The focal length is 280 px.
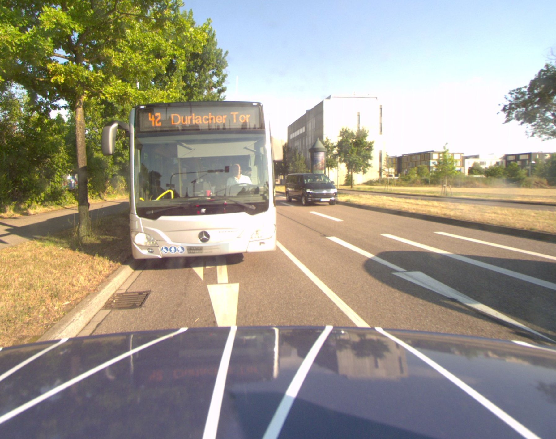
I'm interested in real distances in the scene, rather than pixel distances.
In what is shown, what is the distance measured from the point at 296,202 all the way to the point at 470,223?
39.2ft

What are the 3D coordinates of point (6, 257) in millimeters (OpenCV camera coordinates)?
(-5558, 810, 5061)

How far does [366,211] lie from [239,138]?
36.8 ft

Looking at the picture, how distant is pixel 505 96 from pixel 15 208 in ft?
97.0

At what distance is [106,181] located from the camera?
19.4m

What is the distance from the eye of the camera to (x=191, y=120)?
14.3 feet

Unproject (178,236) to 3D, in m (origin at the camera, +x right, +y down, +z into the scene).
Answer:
(-1.62, 0.27, 4.37)

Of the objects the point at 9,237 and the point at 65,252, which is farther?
the point at 9,237

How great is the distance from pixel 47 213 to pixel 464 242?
1540 centimetres

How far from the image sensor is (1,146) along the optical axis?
10240mm

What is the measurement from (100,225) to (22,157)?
4920 mm

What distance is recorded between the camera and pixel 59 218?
10197 mm

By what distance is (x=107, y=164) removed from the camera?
145 inches

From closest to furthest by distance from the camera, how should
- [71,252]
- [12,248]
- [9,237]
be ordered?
[71,252], [12,248], [9,237]

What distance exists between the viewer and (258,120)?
14.8 ft

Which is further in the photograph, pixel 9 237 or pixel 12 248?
pixel 9 237

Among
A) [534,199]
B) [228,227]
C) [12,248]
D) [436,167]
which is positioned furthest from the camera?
[436,167]

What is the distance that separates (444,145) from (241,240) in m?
32.1

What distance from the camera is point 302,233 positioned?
9.09 m

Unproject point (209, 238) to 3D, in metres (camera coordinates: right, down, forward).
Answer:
(-1.14, 0.30, 4.49)

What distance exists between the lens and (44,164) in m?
11.7

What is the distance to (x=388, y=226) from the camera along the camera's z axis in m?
10.3

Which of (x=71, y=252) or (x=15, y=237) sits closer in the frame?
(x=71, y=252)
